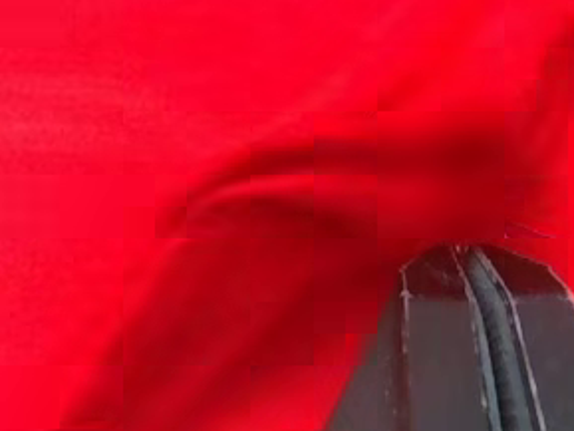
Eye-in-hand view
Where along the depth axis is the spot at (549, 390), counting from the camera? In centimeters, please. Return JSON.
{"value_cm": 6.3}
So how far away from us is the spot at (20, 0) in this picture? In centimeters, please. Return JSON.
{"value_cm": 11.5}
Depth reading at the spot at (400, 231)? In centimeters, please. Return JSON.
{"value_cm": 8.7}
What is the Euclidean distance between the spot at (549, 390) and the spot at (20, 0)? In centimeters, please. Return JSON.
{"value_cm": 9.0}
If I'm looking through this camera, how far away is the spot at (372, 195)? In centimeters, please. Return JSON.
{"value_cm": 8.7}
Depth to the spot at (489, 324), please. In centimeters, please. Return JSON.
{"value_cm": 7.0}
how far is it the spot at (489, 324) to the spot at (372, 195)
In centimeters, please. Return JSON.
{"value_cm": 2.3}
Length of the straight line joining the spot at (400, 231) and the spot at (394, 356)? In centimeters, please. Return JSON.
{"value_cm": 2.1}
